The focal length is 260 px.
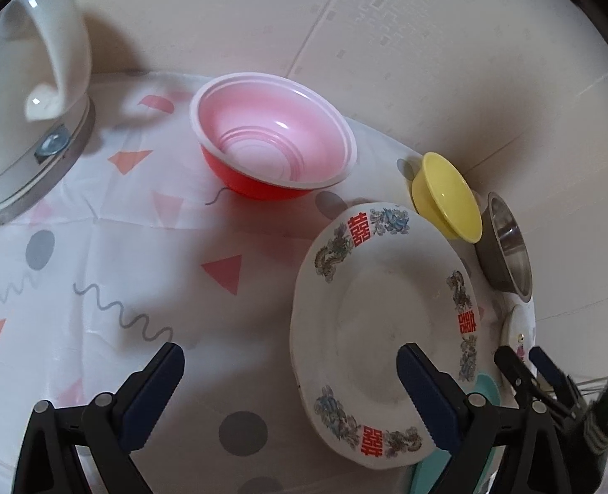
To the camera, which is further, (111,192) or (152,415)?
(111,192)

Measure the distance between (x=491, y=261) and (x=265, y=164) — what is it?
326 mm

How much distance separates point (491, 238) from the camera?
0.954ft

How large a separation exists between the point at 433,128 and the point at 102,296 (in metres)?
0.462

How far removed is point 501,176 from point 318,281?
21.12 inches

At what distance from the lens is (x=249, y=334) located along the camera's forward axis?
15.8cm

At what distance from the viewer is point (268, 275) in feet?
0.590

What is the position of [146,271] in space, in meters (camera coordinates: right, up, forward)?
(-0.103, -0.014, 0.145)

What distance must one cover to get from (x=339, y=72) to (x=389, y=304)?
275mm

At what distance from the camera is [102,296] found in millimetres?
123

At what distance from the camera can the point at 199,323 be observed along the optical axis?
147 millimetres

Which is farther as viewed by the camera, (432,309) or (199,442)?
(432,309)

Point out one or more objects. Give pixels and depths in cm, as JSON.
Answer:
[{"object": "yellow bowl", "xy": [447, 197], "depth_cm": 32.1}, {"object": "steel bowl", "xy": [506, 245], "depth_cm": 36.0}, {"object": "red bowl", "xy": [272, 136], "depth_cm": 23.3}, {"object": "round table", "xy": [125, 249], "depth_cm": 14.4}]

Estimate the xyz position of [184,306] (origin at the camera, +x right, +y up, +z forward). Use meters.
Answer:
(-0.076, -0.037, 0.147)

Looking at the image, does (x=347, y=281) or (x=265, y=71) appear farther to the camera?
(x=265, y=71)

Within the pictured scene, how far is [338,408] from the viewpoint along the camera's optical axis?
13.6 cm

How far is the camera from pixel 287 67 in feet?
0.833

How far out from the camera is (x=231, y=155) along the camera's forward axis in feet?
0.689
